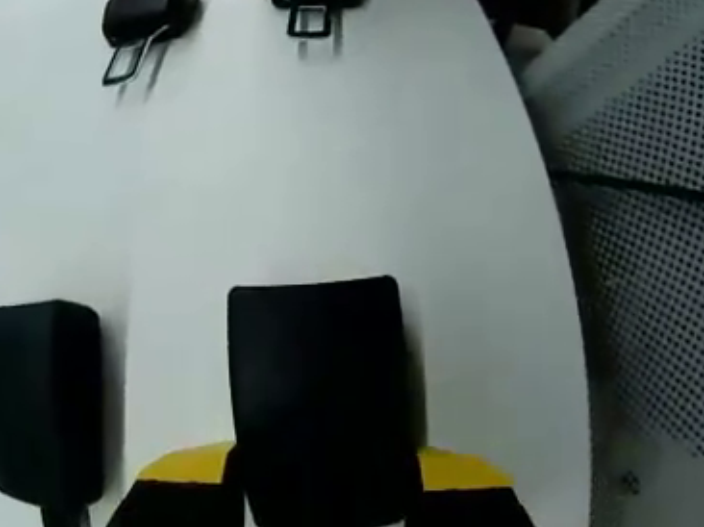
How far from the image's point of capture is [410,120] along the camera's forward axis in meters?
0.167

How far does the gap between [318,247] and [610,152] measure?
0.464 feet

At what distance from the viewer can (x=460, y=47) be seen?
18.5cm

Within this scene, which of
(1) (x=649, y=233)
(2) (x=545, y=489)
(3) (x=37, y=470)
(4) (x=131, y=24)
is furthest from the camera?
(4) (x=131, y=24)

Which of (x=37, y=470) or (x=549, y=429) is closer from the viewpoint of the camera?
(x=37, y=470)

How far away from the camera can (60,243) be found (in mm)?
144

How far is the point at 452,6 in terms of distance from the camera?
0.645 feet

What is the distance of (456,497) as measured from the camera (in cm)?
7.6

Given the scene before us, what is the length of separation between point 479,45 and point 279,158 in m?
0.125

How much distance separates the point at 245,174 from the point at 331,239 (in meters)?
0.045

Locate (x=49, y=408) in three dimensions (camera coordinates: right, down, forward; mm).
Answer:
(-96, 48, 98)

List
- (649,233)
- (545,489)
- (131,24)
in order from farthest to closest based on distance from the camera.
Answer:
(131,24) > (649,233) > (545,489)

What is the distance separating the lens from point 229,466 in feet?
0.293

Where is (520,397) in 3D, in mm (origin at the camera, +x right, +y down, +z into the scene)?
(61, 48, 132)

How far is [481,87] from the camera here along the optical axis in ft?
0.575

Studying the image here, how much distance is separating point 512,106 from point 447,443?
0.149 m

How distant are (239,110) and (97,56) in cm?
11.2

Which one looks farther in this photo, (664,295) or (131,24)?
(131,24)

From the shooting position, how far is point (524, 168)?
16.2 centimetres

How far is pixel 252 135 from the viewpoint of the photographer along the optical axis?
16.2 centimetres

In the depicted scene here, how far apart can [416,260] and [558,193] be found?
0.326 feet

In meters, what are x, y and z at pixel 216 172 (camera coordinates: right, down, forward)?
(-0.055, -0.037, 0.156)
